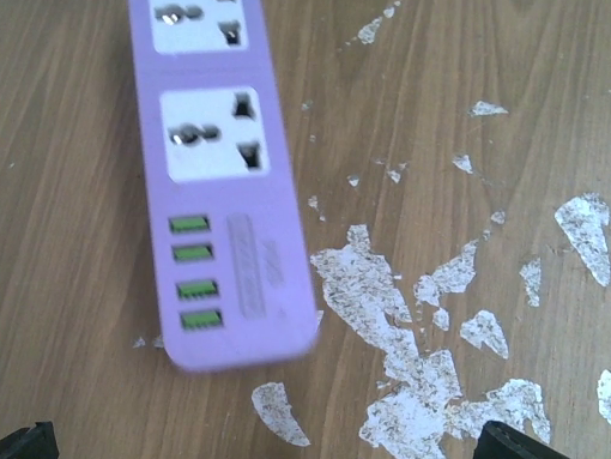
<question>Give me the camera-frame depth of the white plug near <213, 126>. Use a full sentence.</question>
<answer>The white plug near <213, 126> lies at roughly 16.1 centimetres from the camera.</answer>
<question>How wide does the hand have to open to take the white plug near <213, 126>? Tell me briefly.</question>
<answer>Width-wise, the white plug near <213, 126> comes in at 3.4 centimetres.</answer>
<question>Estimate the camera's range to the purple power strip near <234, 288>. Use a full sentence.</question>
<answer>The camera depth at the purple power strip near <234, 288> is 14.9 centimetres.</answer>
